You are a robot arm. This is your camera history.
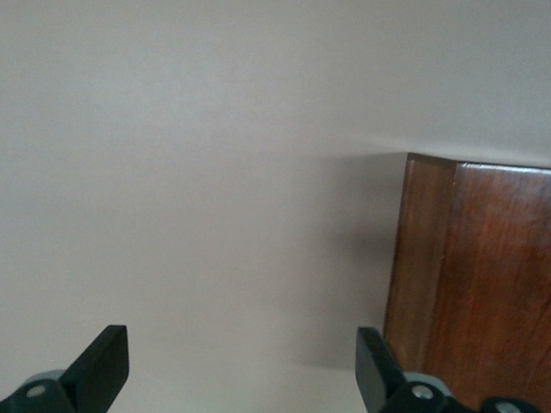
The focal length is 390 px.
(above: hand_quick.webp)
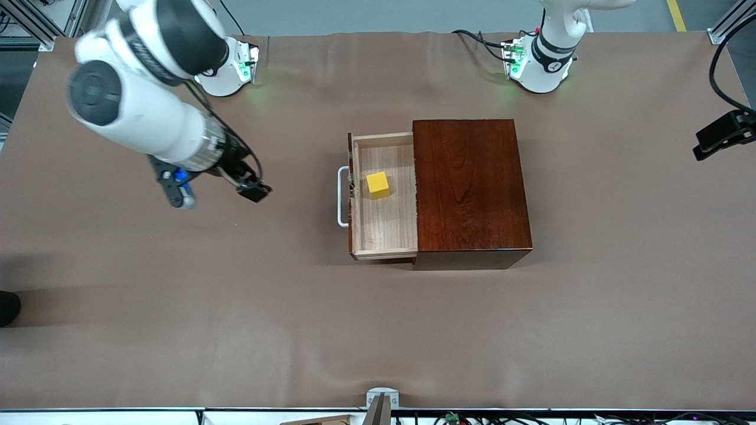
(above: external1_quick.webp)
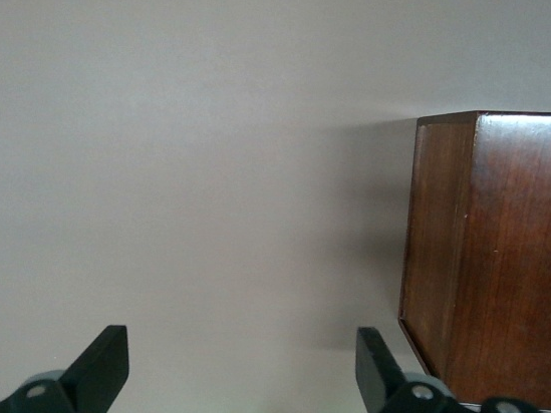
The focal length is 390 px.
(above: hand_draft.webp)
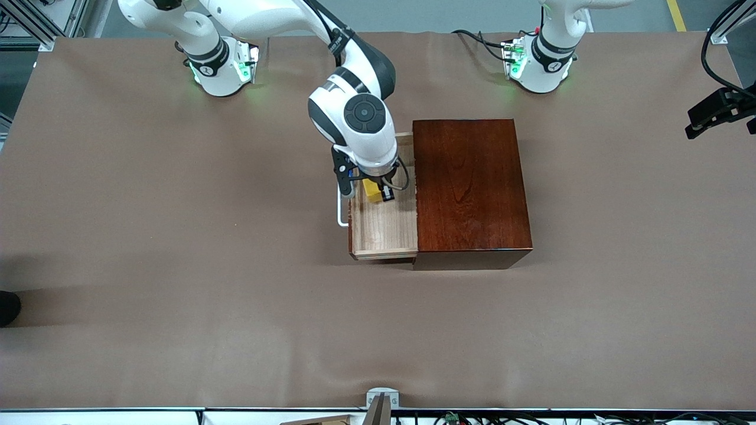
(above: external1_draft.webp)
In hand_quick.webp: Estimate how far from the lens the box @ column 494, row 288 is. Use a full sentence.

From where the picture was taken, the box @ column 494, row 288 is about 46.3 centimetres away.

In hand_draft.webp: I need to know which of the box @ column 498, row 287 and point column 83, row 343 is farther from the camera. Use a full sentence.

Comparing point column 83, row 343 and the box @ column 498, row 287, the more distant object is point column 83, row 343.

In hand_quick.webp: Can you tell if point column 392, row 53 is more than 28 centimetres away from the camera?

Yes

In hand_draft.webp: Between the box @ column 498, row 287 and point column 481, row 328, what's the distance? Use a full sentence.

As the crow flies, the box @ column 498, row 287 to point column 481, row 328 is 5.2 centimetres.

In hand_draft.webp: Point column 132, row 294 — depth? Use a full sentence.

The photo places point column 132, row 294 at a depth of 70.3 centimetres.

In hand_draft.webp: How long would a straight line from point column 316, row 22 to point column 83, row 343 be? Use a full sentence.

The segment joining point column 316, row 22 and point column 83, row 343 has a length of 70.5 centimetres.

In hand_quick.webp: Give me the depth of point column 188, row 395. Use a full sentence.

Measured from the camera, point column 188, row 395 is 76.2 centimetres away.

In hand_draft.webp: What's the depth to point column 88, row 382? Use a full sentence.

The estimated depth of point column 88, row 382 from the camera is 11.6 centimetres.

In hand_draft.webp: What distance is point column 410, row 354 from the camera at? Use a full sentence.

In camera coordinates, point column 410, row 354 has a depth of 69.2 centimetres.

